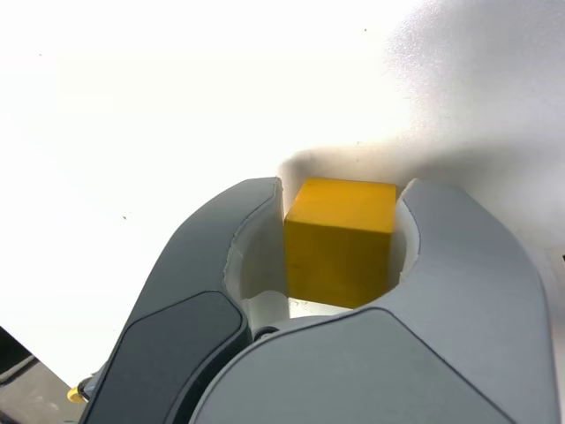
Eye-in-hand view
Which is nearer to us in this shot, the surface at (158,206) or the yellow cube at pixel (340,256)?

yellow cube at pixel (340,256)

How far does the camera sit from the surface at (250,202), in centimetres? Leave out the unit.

10.3

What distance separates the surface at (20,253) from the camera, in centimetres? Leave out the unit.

27.2

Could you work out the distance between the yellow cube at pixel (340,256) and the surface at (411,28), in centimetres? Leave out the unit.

8.4

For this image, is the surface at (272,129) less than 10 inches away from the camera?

yes

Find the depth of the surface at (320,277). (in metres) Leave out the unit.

0.128

